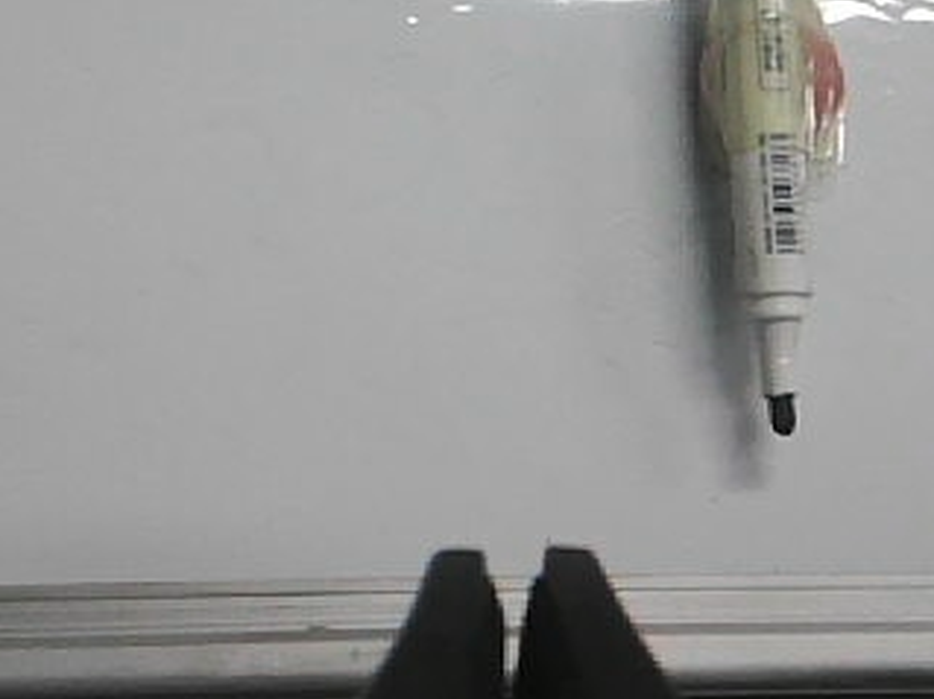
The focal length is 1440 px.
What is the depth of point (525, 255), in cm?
29.1
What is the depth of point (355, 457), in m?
0.275
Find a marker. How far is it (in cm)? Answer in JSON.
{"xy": [756, 74], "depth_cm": 28.2}
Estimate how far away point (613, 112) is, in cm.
30.2
